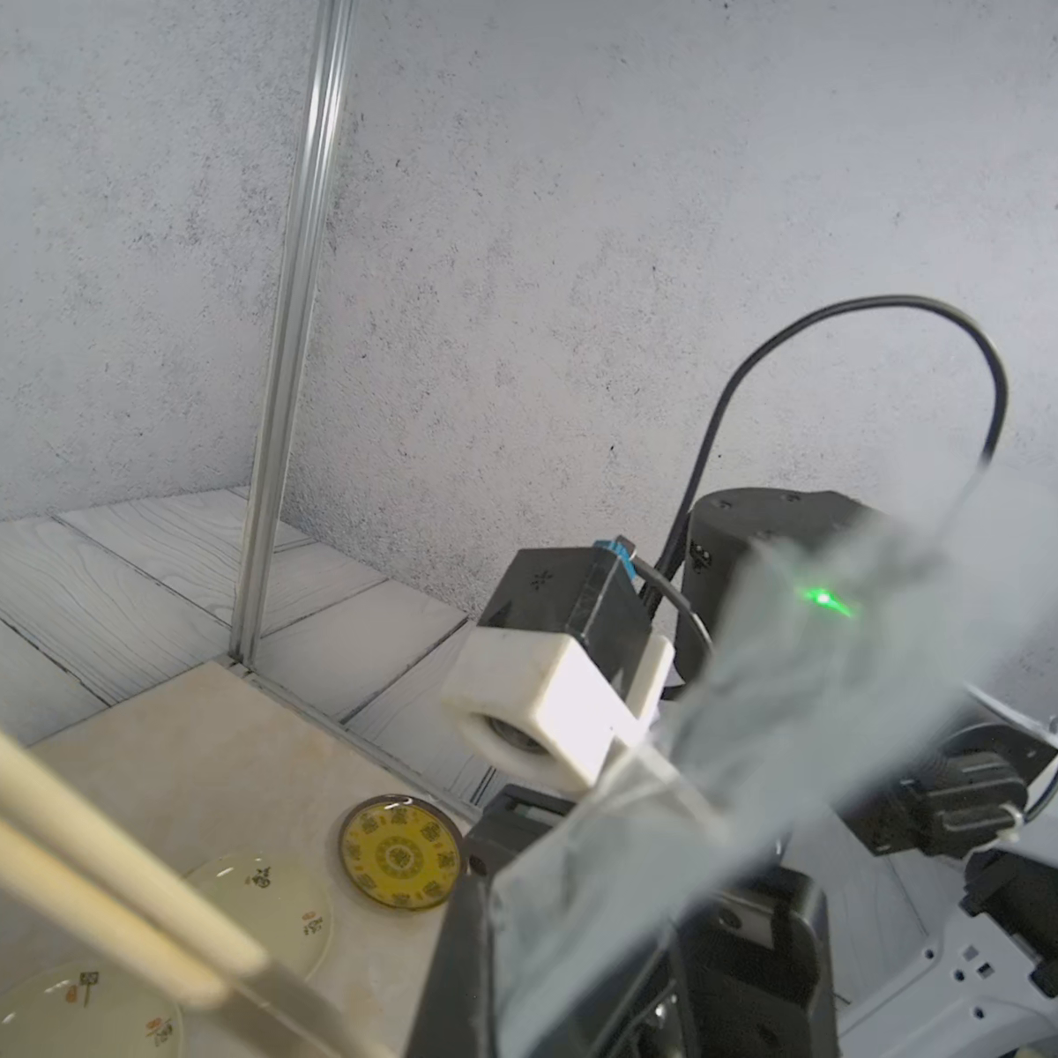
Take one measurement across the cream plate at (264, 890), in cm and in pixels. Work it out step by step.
True size ≈ 13.3 cm
Edges: (227, 856), (328, 947)
Size in the image = √((328 − 227)² + (947 − 856)²) = 136 px
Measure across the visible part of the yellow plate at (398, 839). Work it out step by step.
True size ≈ 12.2 cm
Edges: (374, 899), (425, 803)
Size in the image = √((425 − 374)² + (899 − 803)²) = 109 px
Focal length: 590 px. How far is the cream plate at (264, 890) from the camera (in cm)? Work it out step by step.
Depth = focal length × true size ÷ size in the image = 590 × 13.3 ÷ 136 = 57.7 cm
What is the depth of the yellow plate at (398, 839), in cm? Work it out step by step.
Depth = focal length × true size ÷ size in the image = 590 × 12.2 ÷ 109 = 66.0 cm
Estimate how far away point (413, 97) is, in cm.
65.7
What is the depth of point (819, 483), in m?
0.58
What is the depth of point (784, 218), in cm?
54.2
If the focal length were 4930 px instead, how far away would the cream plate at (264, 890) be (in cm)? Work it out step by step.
Depth = focal length × true size ÷ size in the image = 4930 × 13.3 ÷ 136 = 482.1 cm
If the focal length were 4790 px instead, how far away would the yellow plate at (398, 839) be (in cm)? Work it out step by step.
Depth = focal length × true size ÷ size in the image = 4790 × 12.2 ÷ 109 = 536.1 cm
